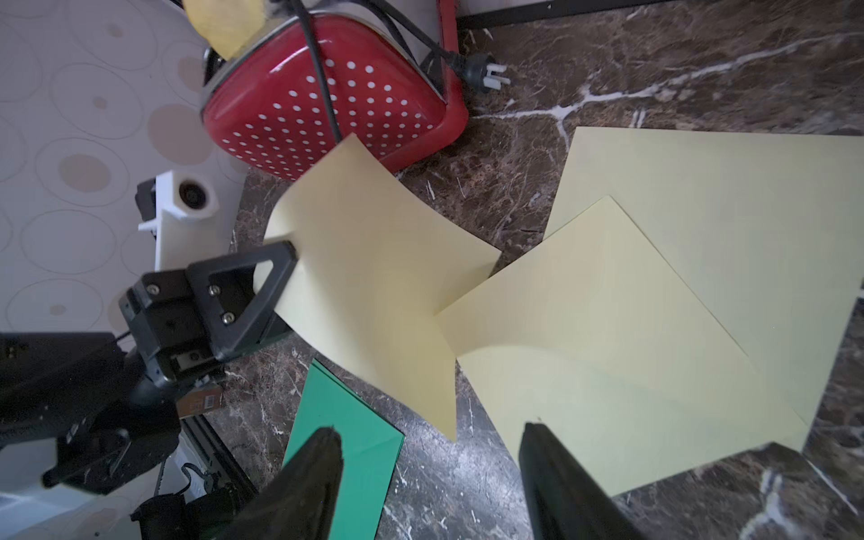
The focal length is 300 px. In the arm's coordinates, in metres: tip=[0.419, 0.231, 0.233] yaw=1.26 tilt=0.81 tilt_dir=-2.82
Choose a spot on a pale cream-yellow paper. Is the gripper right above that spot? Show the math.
Pale cream-yellow paper: pixel (337, 310)
Going straight down, the gripper lands at: (556, 362)
Error right in the image ≈ -0.101 m
Error up in the image ≈ 0.040 m
Image right, in the arm's axes = (cos(yaw), sin(yaw)) = (cos(1.26), sin(1.26)) = (0.306, 0.952)
Image up, in the arm's axes = (-sin(yaw), cos(yaw)) = (-0.952, 0.306)
Move = error right × image right + error up × image up = -0.101 × (0.306, 0.952) + 0.040 × (-0.952, 0.306) = (-0.069, -0.084) m
Target = tip + move = (0.419, 0.231) + (-0.069, -0.084) = (0.350, 0.147) m
Distance to move = √((-0.069)² + (-0.084)²) = 0.109 m
Lined up (within 0.02 m)? 0.109 ≥ 0.02, so no
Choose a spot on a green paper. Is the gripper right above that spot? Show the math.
Green paper: pixel (331, 406)
Going straight down, the gripper lands at: (556, 362)
Error right in the image ≈ -0.304 m
Error up in the image ≈ -0.079 m
Image right, in the arm's axes = (cos(yaw), sin(yaw)) = (cos(1.26), sin(1.26)) = (0.306, 0.952)
Image up, in the arm's axes = (-sin(yaw), cos(yaw)) = (-0.952, 0.306)
Move = error right × image right + error up × image up = -0.304 × (0.306, 0.952) + (-0.079) × (-0.952, 0.306) = (-0.018, -0.314) m
Target = tip + move = (0.419, 0.231) + (-0.018, -0.314) = (0.401, -0.083) m
Distance to move = √((-0.018)² + (-0.314)²) = 0.315 m
Lined up (within 0.02 m)? 0.315 ≥ 0.02, so no
